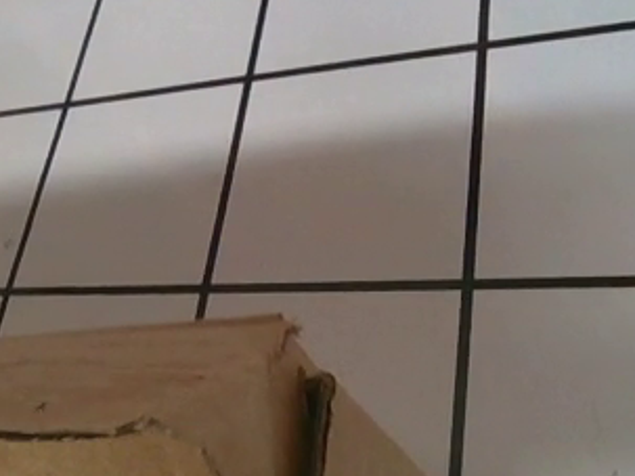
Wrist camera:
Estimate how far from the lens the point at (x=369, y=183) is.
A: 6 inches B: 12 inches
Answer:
B
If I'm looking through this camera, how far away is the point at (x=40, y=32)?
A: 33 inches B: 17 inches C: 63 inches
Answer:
B
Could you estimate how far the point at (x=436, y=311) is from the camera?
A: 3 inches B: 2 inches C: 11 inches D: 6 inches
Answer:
C
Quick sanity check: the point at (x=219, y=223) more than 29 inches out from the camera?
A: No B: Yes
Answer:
A
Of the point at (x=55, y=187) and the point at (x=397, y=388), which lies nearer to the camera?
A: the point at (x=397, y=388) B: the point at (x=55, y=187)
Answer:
A
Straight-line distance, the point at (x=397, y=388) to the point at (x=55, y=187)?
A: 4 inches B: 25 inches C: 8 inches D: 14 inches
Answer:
C
